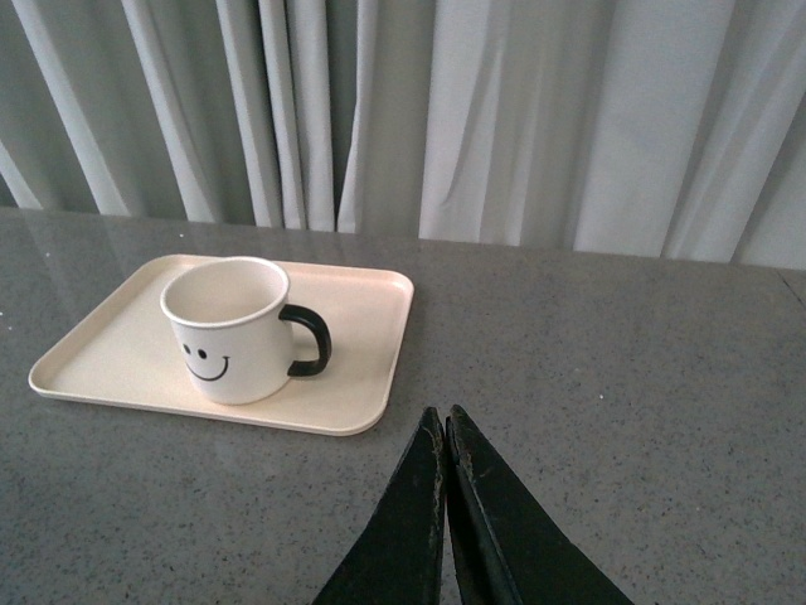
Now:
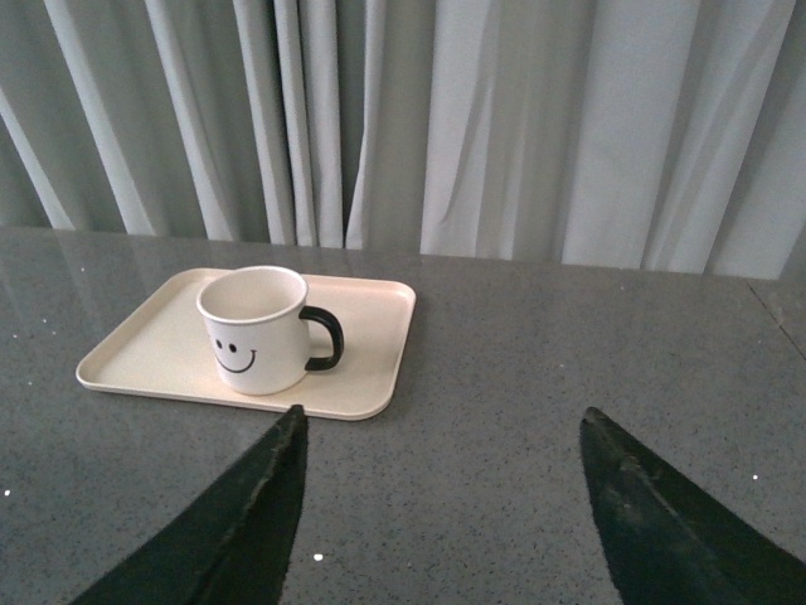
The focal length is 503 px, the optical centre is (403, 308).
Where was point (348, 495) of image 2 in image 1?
[333, 529]
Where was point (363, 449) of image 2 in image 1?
[352, 471]
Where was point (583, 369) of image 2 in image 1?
[601, 375]
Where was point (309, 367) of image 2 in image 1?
[292, 372]
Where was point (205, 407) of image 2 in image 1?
[175, 418]
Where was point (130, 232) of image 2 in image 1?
[102, 212]
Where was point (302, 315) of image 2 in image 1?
[283, 316]
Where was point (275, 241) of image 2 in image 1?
[260, 223]
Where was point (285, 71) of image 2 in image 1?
[267, 31]
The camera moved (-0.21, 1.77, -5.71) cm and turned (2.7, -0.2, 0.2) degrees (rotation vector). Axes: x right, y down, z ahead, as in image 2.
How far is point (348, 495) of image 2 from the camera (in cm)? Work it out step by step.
Same point in image 1: (333, 529)
Lens distortion: small
With the camera's turn undone = (333, 529) rotated by (-2.7, 0.2, -0.2) degrees = (334, 558)
Parallax in y = 558 - 495 = 63 px
Pixels from centre = 558 - 308 = 250 px
Depth = (focal length * move down - pixels from centre * move ahead) / parallax = (503 * 1.77 - 250 * (-5.71)) / 63 = (890.31 - (-1427.5)) / 63 = 2317.81 / 63 = 36.8 cm
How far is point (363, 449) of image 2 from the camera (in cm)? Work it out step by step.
Same point in image 1: (352, 471)
Lens distortion: small
With the camera's turn undone = (352, 471) rotated by (-2.7, 0.2, -0.2) degrees = (354, 498)
Parallax in y = 498 - 449 = 49 px
Pixels from centre = 498 - 308 = 190 px
Depth = (focal length * move down - pixels from centre * move ahead) / parallax = (503 * 1.77 - 190 * (-5.71)) / 49 = (890.31 - (-1084.9)) / 49 = 1975.21 / 49 = 40.3 cm
